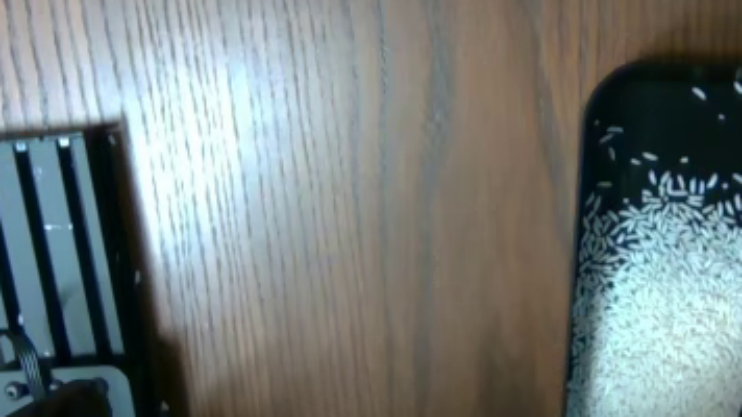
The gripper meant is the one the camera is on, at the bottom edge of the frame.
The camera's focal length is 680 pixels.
The axial distance from the jaws to the black ribbed block @ (65,267) is 0.186 metres.
To line up with the black ribbed block @ (65,267), the gripper must shift left.
